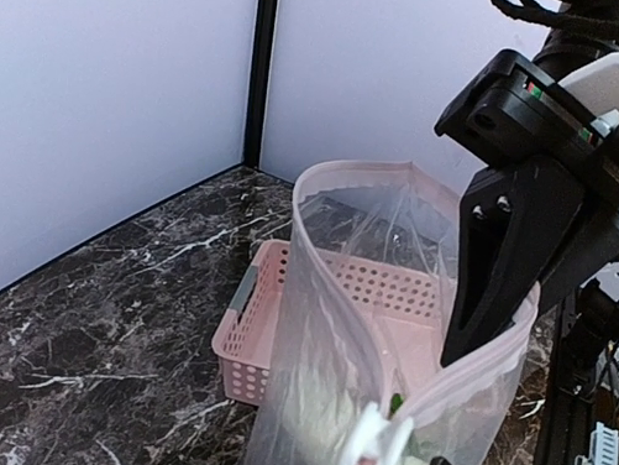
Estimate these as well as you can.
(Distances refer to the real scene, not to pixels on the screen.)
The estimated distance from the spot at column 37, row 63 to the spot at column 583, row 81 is 0.605 m.
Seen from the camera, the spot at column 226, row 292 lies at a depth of 0.576 m.
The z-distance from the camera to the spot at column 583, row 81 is 0.115 m.
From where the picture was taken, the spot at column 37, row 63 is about 0.466 m away.
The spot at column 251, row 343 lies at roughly 0.494 m from the camera.
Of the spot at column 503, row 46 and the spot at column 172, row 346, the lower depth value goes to the spot at column 172, row 346.
